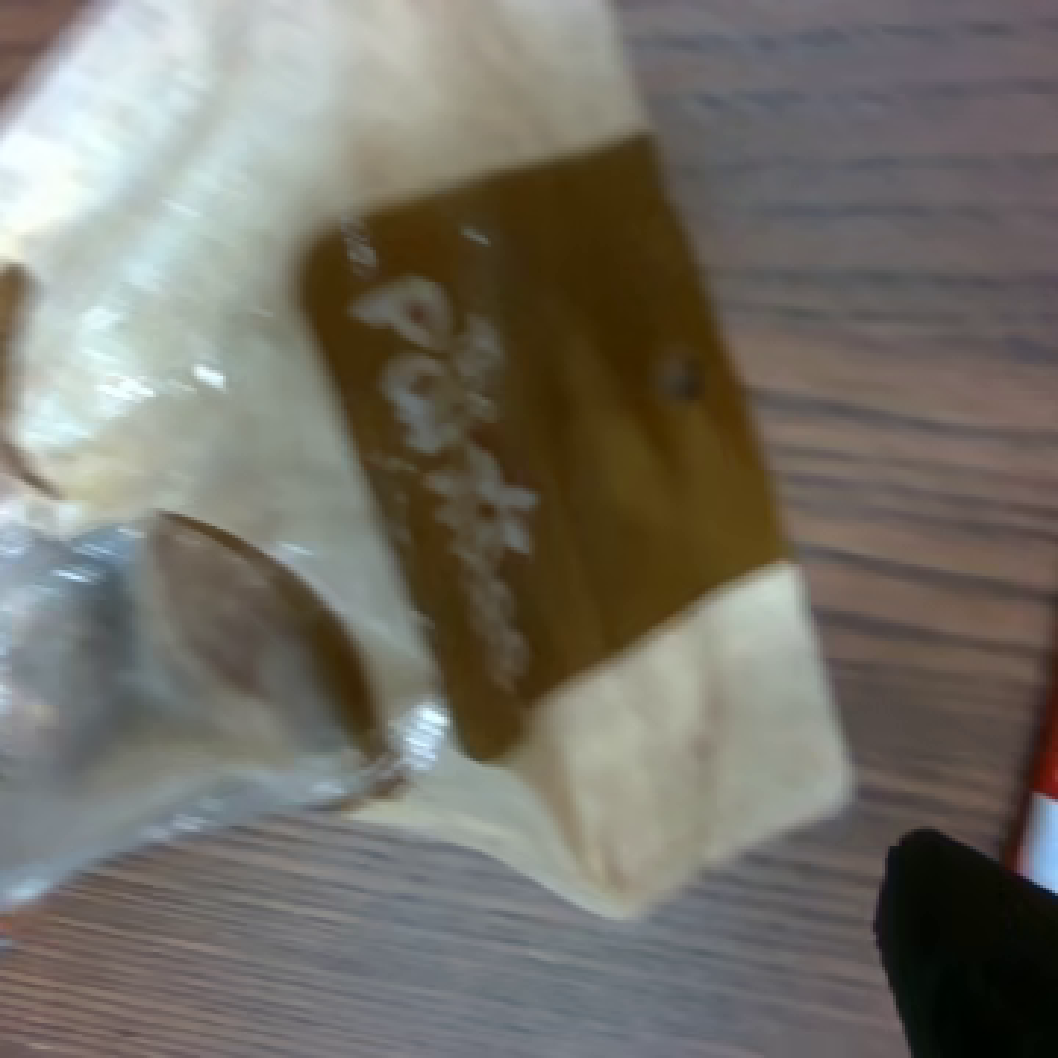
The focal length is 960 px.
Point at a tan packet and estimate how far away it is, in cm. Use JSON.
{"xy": [365, 351], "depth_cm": 11.4}
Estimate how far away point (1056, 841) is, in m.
0.146
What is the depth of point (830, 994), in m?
0.168
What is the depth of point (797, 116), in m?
0.133
